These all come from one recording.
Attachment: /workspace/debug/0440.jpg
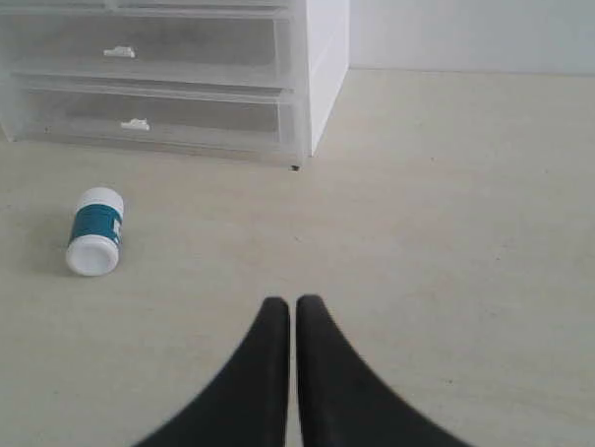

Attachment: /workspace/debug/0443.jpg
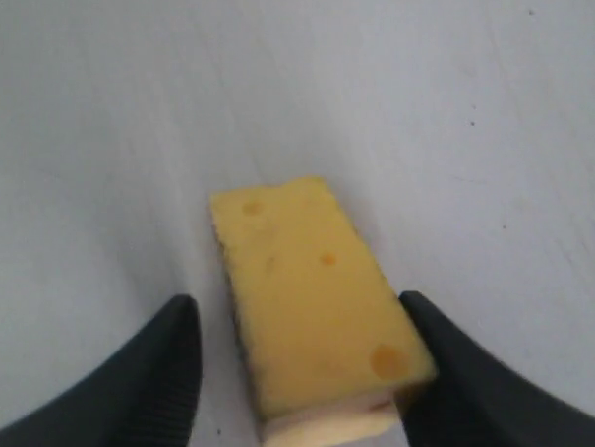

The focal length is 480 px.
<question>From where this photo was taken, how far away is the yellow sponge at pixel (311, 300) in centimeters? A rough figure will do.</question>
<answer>Looks like 10 cm.</answer>
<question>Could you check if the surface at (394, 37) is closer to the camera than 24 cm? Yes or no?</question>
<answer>yes</answer>
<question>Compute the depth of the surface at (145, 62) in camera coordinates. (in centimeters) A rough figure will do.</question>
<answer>It's 14 cm away.</answer>
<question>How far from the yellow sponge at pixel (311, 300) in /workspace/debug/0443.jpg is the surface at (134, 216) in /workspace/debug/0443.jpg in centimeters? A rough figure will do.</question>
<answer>6 cm</answer>
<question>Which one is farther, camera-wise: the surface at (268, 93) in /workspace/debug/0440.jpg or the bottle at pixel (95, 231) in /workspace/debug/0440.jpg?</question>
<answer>Farther: the surface at (268, 93) in /workspace/debug/0440.jpg</answer>
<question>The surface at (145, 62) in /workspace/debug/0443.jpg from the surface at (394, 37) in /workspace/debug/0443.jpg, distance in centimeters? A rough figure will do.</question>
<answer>The distance is about 8 cm.</answer>
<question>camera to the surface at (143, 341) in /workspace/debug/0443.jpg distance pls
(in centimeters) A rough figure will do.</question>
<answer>Roughly 9 cm.</answer>
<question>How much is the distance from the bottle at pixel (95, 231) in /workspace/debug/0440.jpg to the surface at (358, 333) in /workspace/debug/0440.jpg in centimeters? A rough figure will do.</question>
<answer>They're about 20 cm apart.</answer>
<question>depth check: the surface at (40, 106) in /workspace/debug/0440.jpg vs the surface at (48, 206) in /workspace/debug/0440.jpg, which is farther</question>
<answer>the surface at (40, 106) in /workspace/debug/0440.jpg</answer>
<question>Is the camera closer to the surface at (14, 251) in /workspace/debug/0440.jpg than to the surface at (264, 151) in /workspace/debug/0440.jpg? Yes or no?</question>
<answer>yes</answer>
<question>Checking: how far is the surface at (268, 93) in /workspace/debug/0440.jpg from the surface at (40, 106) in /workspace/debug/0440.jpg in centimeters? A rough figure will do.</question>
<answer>Estimated: 26 cm.</answer>
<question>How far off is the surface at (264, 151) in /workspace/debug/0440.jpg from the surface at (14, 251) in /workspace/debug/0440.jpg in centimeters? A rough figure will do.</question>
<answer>Straight line: 23 cm.</answer>
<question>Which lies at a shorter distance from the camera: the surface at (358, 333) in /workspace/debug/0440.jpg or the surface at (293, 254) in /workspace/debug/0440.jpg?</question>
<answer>The surface at (358, 333) in /workspace/debug/0440.jpg, I think.</answer>
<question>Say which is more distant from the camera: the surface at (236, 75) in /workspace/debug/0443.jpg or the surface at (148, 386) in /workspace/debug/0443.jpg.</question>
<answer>Probably the surface at (236, 75) in /workspace/debug/0443.jpg.</answer>
